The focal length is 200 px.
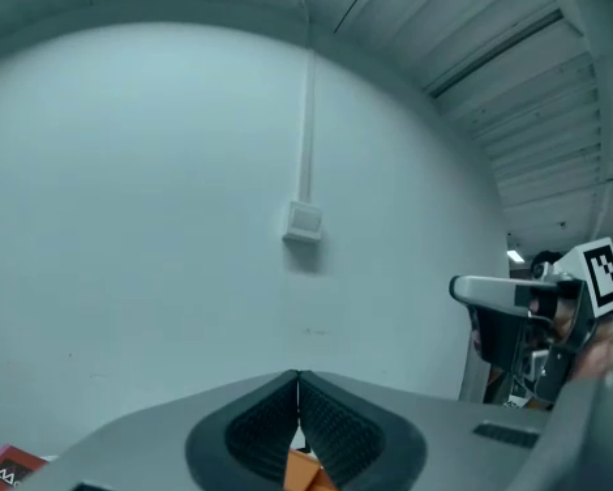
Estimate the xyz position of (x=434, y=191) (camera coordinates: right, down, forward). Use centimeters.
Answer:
(59.5, -26.5, 84.4)

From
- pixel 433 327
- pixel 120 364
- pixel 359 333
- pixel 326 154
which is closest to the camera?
pixel 120 364

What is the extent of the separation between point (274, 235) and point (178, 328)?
0.303 m

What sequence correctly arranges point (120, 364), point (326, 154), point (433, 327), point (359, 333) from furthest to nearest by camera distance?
point (433, 327) → point (326, 154) → point (359, 333) → point (120, 364)

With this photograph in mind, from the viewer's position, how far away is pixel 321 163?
577 mm

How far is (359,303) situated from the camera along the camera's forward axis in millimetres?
539

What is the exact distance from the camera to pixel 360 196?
0.618 meters

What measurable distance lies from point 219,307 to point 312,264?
0.247 m

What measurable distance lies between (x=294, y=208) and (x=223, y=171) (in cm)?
19.5

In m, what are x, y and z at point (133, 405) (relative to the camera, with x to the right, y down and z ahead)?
(-0.375, 0.334, 0.247)

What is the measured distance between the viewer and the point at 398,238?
66.0cm

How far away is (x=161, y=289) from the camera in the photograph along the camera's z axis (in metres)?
0.340

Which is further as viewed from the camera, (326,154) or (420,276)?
(420,276)

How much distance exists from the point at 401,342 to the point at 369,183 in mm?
544

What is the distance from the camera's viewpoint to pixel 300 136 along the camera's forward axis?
1.858 ft

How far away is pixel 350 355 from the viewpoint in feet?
1.623

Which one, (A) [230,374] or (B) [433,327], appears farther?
(B) [433,327]

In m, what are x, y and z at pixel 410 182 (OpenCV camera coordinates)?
(0.420, -0.265, 0.760)

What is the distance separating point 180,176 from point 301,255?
347 millimetres

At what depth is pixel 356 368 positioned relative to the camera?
0.495 m

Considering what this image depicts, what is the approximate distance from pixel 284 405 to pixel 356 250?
0.518m

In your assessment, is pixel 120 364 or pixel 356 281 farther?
pixel 356 281

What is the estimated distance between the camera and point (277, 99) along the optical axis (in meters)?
0.566
